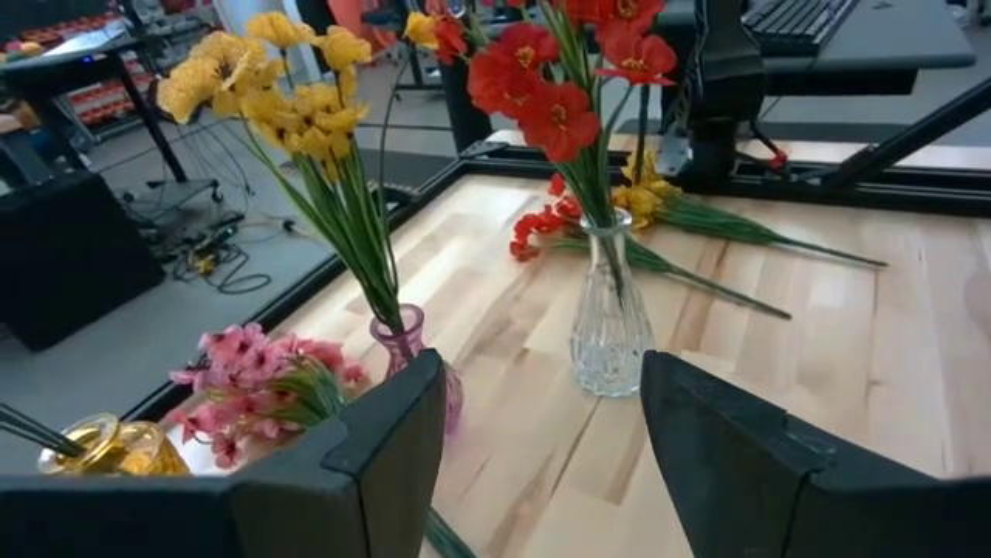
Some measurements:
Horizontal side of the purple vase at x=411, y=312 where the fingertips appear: right
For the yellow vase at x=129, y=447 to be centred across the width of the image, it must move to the right.
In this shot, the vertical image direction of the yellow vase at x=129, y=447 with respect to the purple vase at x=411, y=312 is down.
